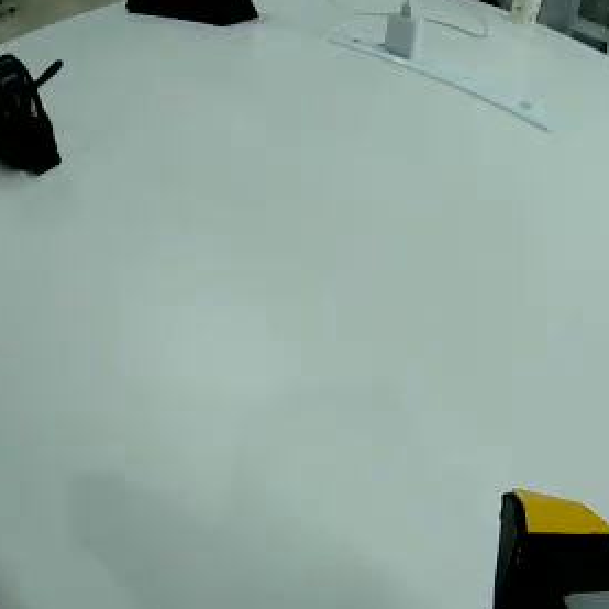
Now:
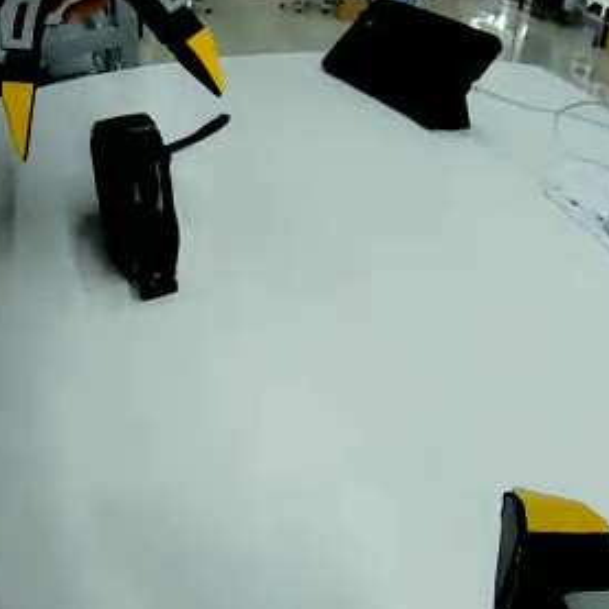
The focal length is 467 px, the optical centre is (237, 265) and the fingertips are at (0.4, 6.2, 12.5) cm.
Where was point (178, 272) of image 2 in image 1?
[58, 153]
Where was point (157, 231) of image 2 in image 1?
[37, 129]
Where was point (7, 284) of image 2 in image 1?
out of view
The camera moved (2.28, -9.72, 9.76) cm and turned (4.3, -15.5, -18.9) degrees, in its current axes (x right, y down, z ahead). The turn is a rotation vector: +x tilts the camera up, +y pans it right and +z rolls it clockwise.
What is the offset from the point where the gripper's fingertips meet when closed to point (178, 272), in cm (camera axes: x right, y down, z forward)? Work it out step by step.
Same point in image 1: (58, 153)
Lens distortion: too large to triangulate
Depth by eye ≈ 29.5 cm
Right of the camera = (x - centre x) · depth / focal length = (178 - 237) · 29.5 / 467 = -3.7 cm
Down from the camera = (y - centre y) · depth / focal length = (272 - 265) · 29.5 / 467 = 0.4 cm
From the fingertips = (right, down, depth) - fingertips = (-3.7, 0.4, 29.5) - (0.4, 6.2, 12.5) = (-4.1, -5.8, 17.0) cm
Between the fingers? no
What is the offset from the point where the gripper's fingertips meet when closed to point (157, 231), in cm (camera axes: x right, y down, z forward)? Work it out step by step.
Same point in image 1: (37, 129)
Lens distortion: too large to triangulate
Depth by eye ≈ 28.1 cm
Right of the camera = (x - centre x) · depth / focal length = (157 - 237) · 28.1 / 467 = -4.8 cm
Down from the camera = (y - centre y) · depth / focal length = (231 - 265) · 28.1 / 467 = -2.0 cm
From the fingertips = (right, down, depth) - fingertips = (-4.8, -2.0, 28.1) - (0.4, 6.2, 12.5) = (-5.2, -8.2, 15.6) cm
Between the fingers? no
